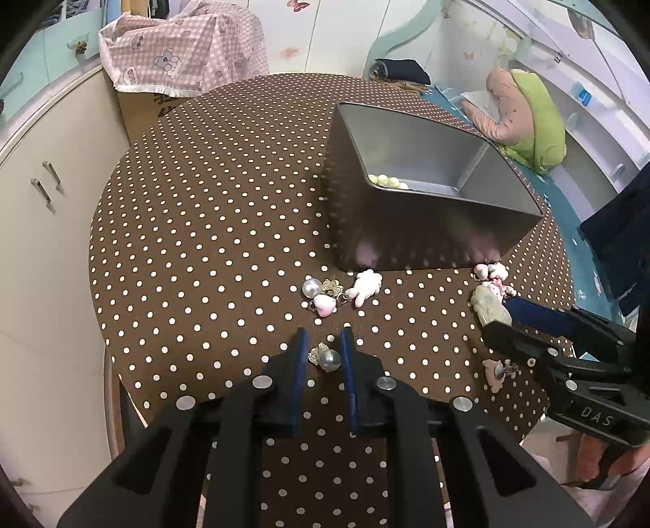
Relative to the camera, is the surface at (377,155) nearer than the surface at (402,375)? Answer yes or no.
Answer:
No.
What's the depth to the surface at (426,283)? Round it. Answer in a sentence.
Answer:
Measured from the camera, the surface at (426,283) is 16 cm away.
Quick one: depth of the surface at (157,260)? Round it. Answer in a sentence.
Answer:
The depth at the surface at (157,260) is 14 cm.
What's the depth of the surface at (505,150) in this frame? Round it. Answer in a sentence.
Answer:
The photo places the surface at (505,150) at a depth of 105 cm.
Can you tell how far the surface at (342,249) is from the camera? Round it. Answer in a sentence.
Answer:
Along the camera's viewing axis, the surface at (342,249) is 15 cm out.
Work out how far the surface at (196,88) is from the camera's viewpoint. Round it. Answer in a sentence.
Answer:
Seen from the camera, the surface at (196,88) lies at a depth of 59 cm.
